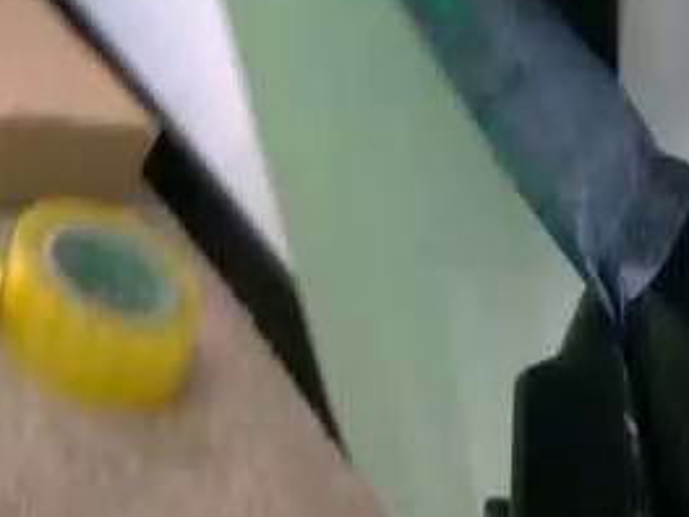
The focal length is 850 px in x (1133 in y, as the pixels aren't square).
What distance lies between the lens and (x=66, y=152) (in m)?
0.693

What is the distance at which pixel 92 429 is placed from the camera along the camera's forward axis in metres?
0.537

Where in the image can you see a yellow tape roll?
(97, 298)

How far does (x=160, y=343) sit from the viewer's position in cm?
57.9

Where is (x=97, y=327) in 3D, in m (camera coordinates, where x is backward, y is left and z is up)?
(-0.564, 0.146, -0.033)

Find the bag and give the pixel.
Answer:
[541, 110]

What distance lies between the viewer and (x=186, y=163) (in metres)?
0.753

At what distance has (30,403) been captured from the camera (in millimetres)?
534

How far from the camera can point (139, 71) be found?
2.600 ft

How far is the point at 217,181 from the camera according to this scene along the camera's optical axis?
0.730 meters

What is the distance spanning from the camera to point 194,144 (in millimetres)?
748

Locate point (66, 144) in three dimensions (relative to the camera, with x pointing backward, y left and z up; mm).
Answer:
(-690, 198, 61)
